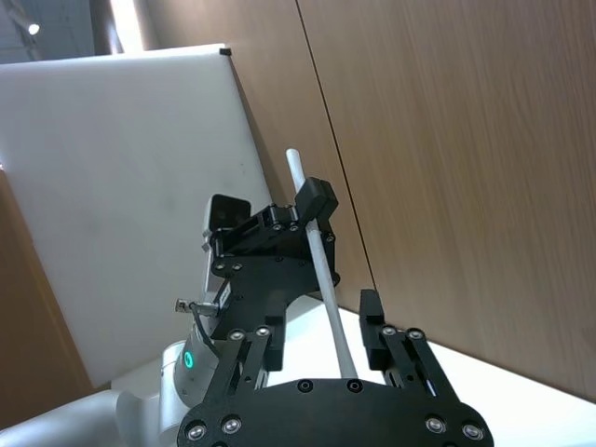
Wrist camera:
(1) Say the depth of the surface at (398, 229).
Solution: 59.6 cm.
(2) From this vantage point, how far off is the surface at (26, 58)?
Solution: 253.7 cm.
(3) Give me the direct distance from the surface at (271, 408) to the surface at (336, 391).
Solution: 2.1 cm.
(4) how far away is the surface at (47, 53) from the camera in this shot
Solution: 258.5 cm.
